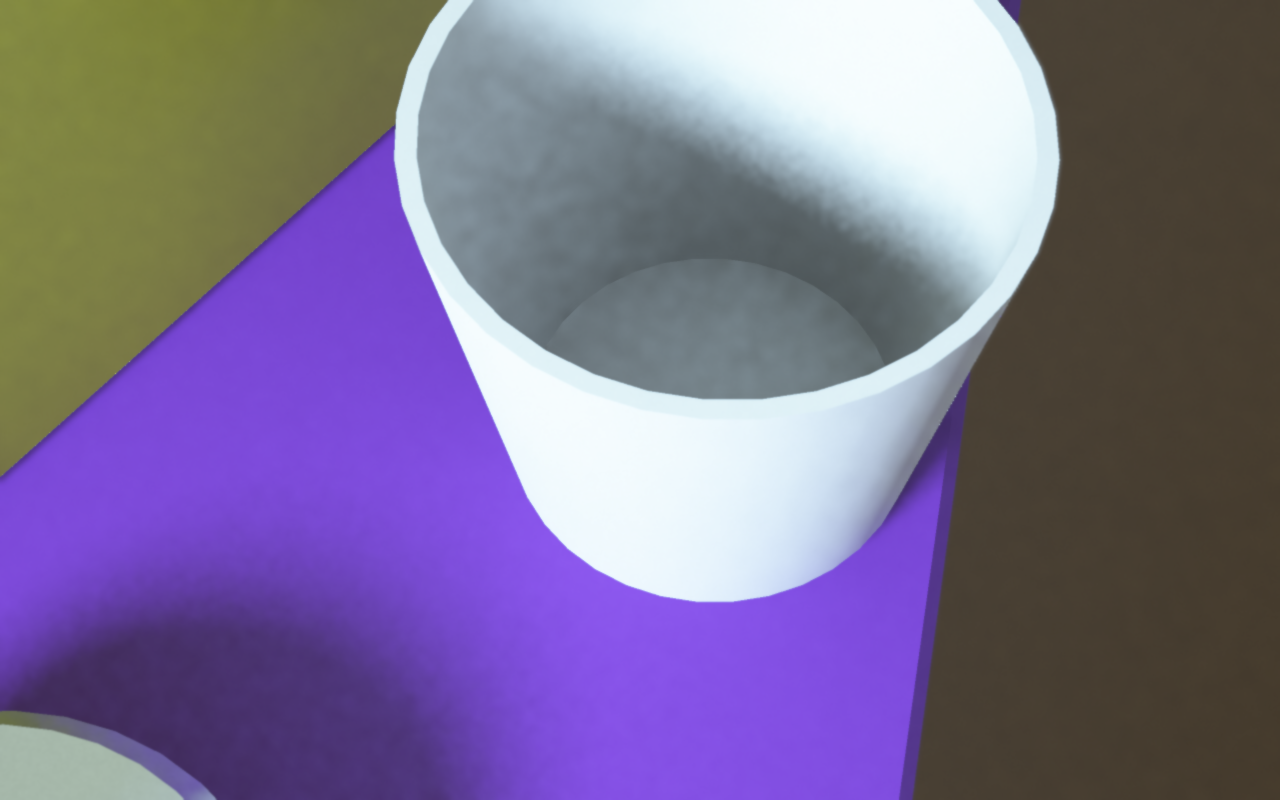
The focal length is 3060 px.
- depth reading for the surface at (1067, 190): 1635 mm
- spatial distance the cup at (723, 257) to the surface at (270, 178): 74 mm
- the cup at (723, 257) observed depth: 496 mm
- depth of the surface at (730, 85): 468 mm
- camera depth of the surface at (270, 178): 489 mm
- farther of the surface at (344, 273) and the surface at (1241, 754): The surface at (1241, 754)
